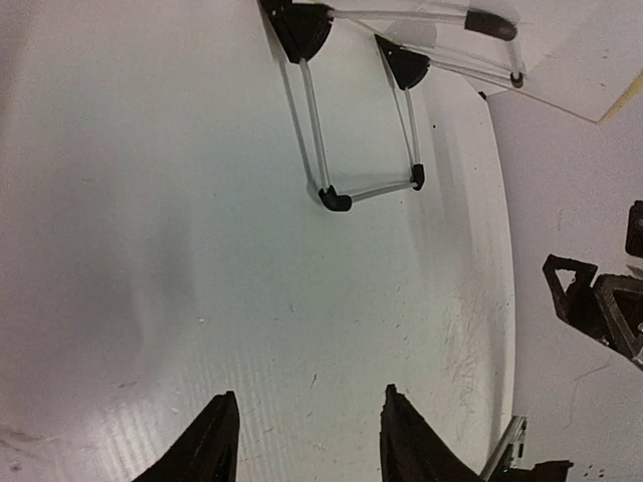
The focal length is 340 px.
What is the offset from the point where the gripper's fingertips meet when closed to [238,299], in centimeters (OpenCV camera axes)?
(-3.8, -1.9, 7.5)

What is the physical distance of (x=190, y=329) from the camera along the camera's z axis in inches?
5.81

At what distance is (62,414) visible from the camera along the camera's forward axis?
98mm

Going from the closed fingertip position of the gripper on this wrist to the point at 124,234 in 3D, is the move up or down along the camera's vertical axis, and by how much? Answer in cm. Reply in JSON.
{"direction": "up", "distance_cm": 5.2}

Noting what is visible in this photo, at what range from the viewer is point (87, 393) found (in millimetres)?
108

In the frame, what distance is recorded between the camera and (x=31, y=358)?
0.310ft

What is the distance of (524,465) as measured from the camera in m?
0.58

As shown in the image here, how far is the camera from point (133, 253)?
13.3 centimetres

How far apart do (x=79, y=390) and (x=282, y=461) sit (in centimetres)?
12.4

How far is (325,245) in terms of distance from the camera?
22.0 centimetres

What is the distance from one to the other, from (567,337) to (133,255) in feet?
2.52

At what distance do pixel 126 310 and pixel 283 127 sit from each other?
0.461ft

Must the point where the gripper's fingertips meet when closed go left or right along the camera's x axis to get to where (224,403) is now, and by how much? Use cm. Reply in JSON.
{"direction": "left", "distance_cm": 2.4}

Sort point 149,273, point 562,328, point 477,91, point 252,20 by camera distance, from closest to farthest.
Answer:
point 149,273
point 252,20
point 562,328
point 477,91

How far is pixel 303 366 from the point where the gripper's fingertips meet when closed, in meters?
0.10

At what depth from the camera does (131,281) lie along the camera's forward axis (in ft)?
0.43

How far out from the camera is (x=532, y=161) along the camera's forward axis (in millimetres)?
616

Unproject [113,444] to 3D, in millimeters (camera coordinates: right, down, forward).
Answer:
(-86, 90, 110)

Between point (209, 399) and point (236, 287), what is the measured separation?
0.191ft

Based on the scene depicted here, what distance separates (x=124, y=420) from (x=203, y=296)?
2.74 inches

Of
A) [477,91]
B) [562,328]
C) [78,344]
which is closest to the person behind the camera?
[78,344]

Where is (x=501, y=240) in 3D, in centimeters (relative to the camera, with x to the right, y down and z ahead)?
(34.6, 1.1, 56.3)

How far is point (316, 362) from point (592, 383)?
0.70 meters

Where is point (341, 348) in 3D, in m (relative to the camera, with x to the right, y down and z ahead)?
(0.019, 0.076, 0.220)

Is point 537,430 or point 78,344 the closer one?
point 78,344

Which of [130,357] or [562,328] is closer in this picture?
[130,357]

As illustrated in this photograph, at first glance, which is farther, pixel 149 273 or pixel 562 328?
pixel 562 328
